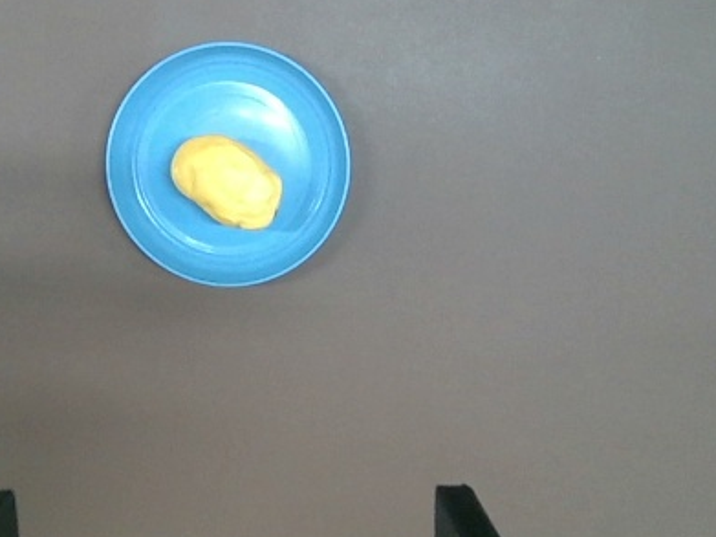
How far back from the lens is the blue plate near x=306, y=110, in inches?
It's about 22.3 in away.

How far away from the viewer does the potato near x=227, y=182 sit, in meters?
I'd say 0.540 m.

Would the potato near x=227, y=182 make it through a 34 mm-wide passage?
no

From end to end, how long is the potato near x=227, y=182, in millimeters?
Maybe 91 mm.

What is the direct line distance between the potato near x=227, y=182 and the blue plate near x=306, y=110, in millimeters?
I get 89 mm.

